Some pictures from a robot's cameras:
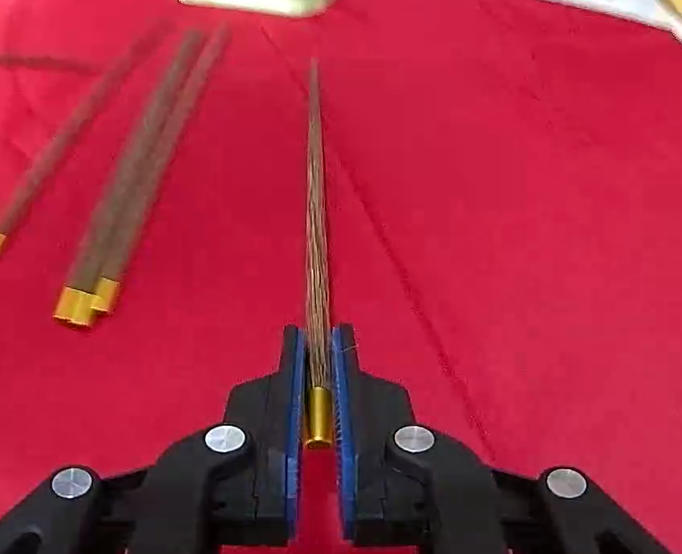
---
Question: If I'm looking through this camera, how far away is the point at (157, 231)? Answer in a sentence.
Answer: The distance between the camera and the point at (157, 231) comes out to 22.0 centimeters.

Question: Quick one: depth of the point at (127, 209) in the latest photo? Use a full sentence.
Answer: By my estimate, the point at (127, 209) in the latest photo is 22.2 centimeters from the camera.

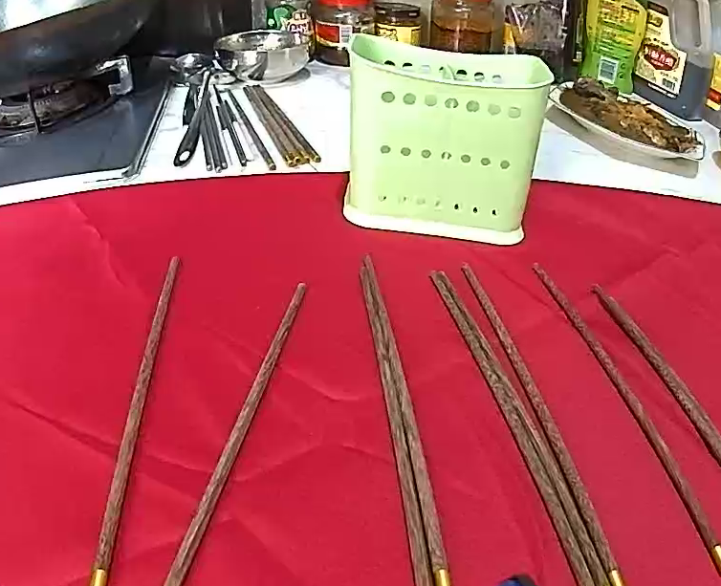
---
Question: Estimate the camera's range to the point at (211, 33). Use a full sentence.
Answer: The camera is separated from the point at (211, 33) by 82.5 centimeters.

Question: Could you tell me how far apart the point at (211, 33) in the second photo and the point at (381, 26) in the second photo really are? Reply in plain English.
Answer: Straight-line distance, the point at (211, 33) in the second photo to the point at (381, 26) in the second photo: 24.9 centimeters.

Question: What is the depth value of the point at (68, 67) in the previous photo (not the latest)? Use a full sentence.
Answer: The camera depth at the point at (68, 67) in the previous photo (not the latest) is 30.5 centimeters.

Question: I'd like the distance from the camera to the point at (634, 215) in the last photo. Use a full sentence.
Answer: The distance from the camera to the point at (634, 215) in the last photo is 52.5 centimeters.

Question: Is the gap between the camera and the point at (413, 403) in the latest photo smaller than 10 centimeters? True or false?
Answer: False

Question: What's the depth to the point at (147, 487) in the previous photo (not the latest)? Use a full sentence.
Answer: The distance between the lens and the point at (147, 487) in the previous photo (not the latest) is 6.4 centimeters.

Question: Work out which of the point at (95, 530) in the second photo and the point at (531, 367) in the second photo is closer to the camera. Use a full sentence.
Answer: Comparing the point at (95, 530) in the second photo and the point at (531, 367) in the second photo, the smaller distance from the camera belongs to the point at (95, 530) in the second photo.

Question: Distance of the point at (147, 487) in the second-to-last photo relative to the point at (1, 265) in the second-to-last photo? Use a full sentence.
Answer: Between the point at (1, 265) in the second-to-last photo and the point at (147, 487) in the second-to-last photo, the distance is 19.9 centimeters.

